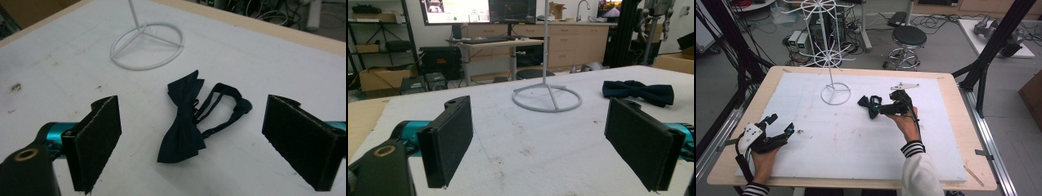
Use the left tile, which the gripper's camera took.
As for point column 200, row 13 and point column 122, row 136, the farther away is point column 200, row 13.
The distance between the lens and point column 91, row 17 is 0.43 m.
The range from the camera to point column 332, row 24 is 1.29 m.
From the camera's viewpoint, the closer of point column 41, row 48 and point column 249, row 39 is point column 249, row 39.
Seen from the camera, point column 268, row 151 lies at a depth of 0.18 m.
